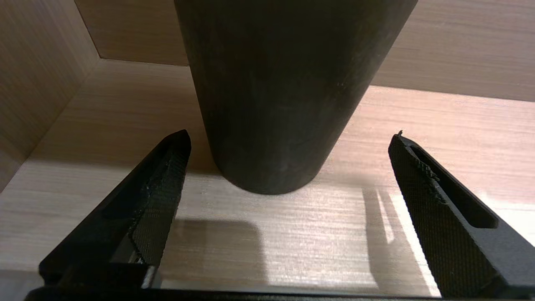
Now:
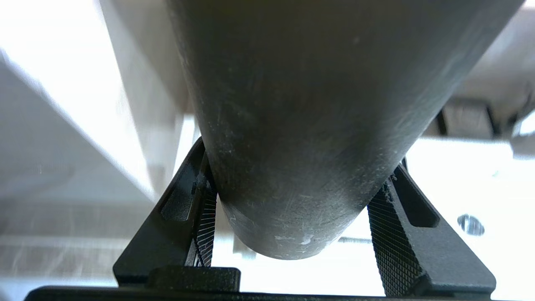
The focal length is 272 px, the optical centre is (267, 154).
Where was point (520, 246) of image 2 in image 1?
out of view
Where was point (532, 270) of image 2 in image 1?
out of view
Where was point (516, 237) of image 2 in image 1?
out of view
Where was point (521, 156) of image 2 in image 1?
out of view
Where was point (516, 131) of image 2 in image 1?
out of view
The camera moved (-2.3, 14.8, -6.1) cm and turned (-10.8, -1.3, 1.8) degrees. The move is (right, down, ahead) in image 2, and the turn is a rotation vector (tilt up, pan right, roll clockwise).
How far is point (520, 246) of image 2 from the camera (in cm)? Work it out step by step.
In image 1: out of view, so can't triangulate
Estimated depth ~ 50.1 cm
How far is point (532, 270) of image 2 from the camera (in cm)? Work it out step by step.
In image 1: out of view, so can't triangulate
Estimated depth ~ 47.8 cm
